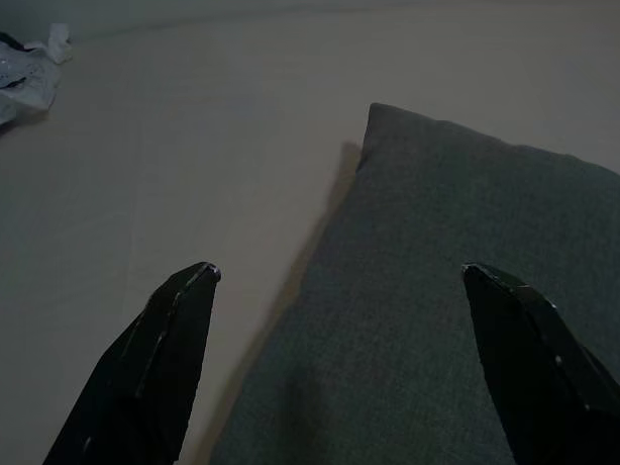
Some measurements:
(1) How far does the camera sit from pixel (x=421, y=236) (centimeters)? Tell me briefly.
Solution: Roughly 29.8 cm.
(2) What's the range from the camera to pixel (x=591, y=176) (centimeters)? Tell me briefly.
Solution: Pixel (x=591, y=176) sits about 33.4 cm away.
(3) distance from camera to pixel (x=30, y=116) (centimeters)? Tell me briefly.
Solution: About 63.1 cm.
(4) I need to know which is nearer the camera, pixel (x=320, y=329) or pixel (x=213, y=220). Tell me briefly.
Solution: Pixel (x=320, y=329), it seems.
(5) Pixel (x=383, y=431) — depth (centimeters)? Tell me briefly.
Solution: 21.8 cm from the camera.
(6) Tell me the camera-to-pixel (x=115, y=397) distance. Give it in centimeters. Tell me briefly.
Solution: About 6.6 cm from the camera.
